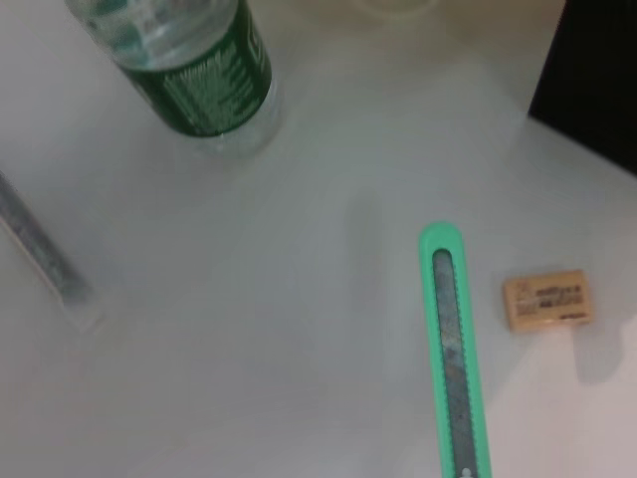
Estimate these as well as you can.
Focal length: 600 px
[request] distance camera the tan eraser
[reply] 10 in.
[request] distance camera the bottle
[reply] 9 in.
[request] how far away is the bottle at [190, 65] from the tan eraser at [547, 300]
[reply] 7 in.
